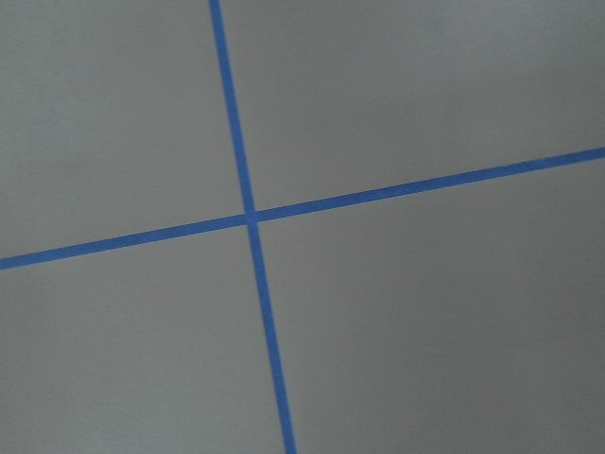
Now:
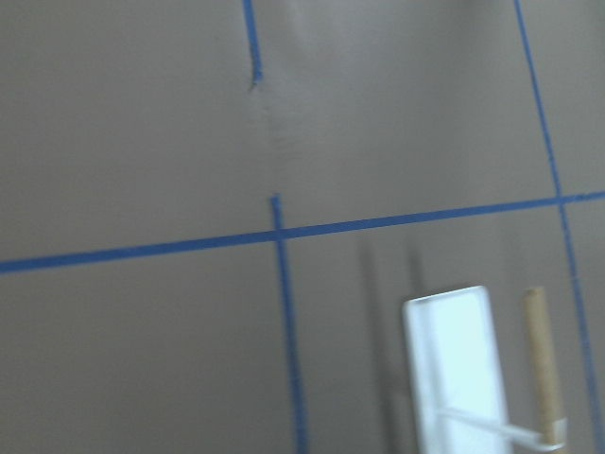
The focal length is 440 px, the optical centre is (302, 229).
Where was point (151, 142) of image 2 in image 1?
[546, 53]
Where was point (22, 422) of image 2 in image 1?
[461, 312]
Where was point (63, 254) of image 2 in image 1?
[479, 168]
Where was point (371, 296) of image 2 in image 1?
out of view
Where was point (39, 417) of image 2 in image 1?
[474, 309]
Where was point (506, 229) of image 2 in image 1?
out of view
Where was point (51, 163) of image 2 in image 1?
[461, 85]
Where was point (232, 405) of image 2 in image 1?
out of view
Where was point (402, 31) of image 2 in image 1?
out of view
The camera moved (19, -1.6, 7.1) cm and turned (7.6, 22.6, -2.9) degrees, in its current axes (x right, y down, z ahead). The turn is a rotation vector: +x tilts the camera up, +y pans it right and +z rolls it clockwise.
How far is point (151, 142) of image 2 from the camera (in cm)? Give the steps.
In image 1: (546, 53)
Lens distortion: small
Corrected for the turn = (546, 53) rotated by (-7.6, -22.6, 2.9) degrees = (352, 141)
Disparity in x = 352 − 151 = 201 px
Pixels from centre = 352 − 302 = 50 px
Depth = (focal length × move right − pixels from centre × move ahead) ÷ disparity = (440 × 19 − 50 × 7.1) ÷ 201 = (8360 − 355) ÷ 201 = 8005 ÷ 201 = 39.8 cm
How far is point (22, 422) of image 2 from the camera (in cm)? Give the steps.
In image 1: (461, 312)
Lens distortion: small
Corrected for the turn = (461, 312) rotated by (-7.6, -22.6, 2.9) degrees = (277, 372)
Disparity in x = 277 − 22 = 255 px
Pixels from centre = 277 − 302 = -25 px
Depth = (focal length × move right − pixels from centre × move ahead) ÷ disparity = (440 × 19 − (-25) × 7.1) ÷ 255 = (8360 − (-177.5)) ÷ 255 = 8537.5 ÷ 255 = 33.5 cm
